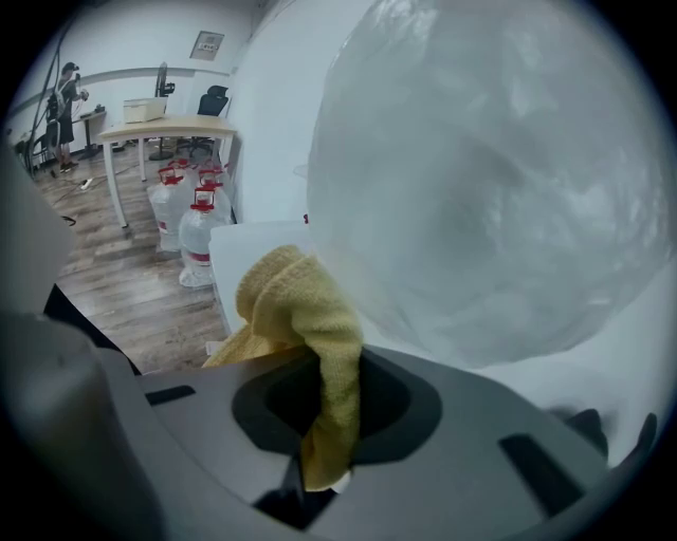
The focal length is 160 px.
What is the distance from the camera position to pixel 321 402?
0.085m

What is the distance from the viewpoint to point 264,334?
0.091m

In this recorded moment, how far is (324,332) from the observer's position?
0.085 meters

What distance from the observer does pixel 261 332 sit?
9.0 cm

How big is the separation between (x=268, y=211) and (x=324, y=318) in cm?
72.0

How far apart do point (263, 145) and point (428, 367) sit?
3.105 feet

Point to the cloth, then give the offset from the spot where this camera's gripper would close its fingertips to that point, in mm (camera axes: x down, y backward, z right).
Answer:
[297, 300], offset (-35, 23, -15)

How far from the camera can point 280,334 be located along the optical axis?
92 millimetres

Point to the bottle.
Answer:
(487, 180)

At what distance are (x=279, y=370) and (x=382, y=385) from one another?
5.2cm

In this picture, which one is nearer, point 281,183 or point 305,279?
point 305,279

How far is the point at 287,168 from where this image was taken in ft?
1.694

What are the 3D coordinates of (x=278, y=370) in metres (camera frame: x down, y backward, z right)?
(0.049, -0.066, -0.028)

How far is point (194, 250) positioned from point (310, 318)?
93.6cm

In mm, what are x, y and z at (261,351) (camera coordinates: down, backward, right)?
(58, -97, -53)

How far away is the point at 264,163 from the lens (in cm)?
63.4

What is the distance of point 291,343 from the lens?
95 millimetres

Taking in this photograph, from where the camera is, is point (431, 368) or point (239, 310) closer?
point (431, 368)

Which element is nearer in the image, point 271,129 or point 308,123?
point 308,123
